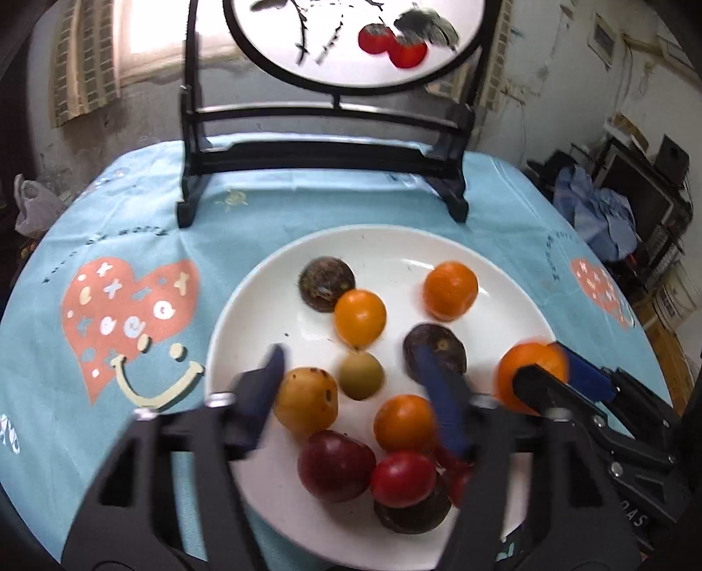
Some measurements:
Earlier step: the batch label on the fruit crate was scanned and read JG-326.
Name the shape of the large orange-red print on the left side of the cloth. A heart
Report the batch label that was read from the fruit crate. JG-326
From this vantage point, how far off is pixel column 582, row 295? In inches, please. It's 10.1 inches away.
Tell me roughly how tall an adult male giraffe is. An adult male giraffe is roughly 5 to 6 metres tall.
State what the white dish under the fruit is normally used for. It is normally used for holding or serving food.
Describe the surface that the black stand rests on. A table with a light blue patterned cloth
Tell me which of the small tan-green fruit at column 361, row 376 and pixel column 205, row 263 sits nearer to the lens. It's the small tan-green fruit at column 361, row 376.
